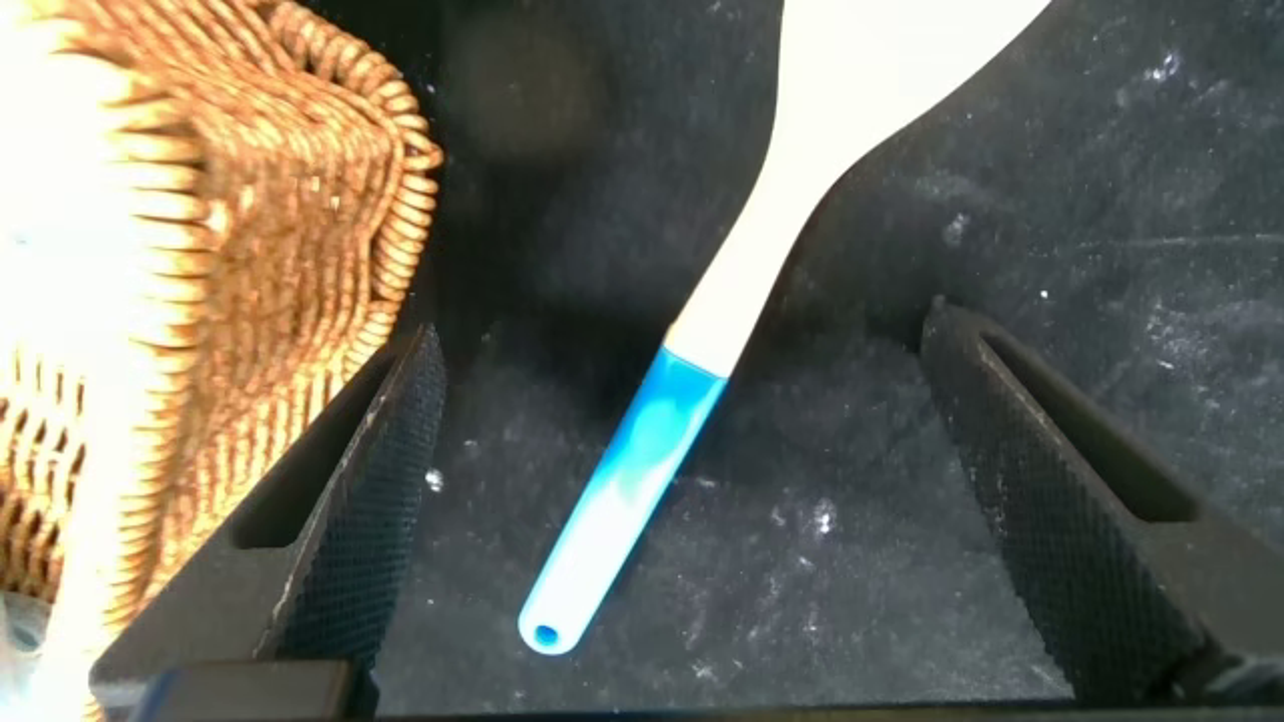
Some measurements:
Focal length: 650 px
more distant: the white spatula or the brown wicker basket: The white spatula.
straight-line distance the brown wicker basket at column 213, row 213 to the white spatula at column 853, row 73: 9.6 cm.
